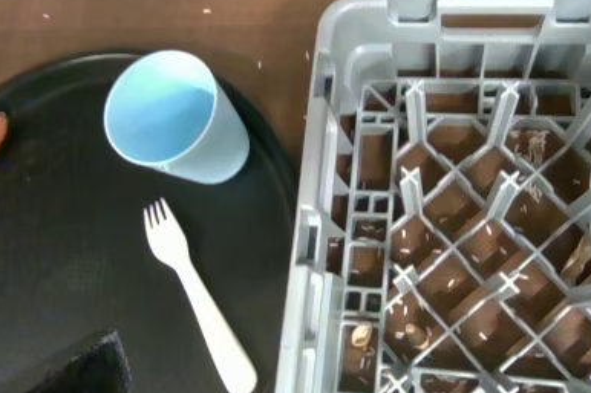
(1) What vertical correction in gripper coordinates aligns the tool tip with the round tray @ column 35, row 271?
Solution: down 15.5 cm
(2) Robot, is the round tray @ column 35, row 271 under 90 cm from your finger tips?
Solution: yes
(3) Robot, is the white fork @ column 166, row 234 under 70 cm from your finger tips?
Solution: yes
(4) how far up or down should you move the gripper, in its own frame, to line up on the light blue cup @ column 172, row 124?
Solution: down 4.2 cm
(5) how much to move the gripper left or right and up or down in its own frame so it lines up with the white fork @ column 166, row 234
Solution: left 14.3 cm / down 11.9 cm
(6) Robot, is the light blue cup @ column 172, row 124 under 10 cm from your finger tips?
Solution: no
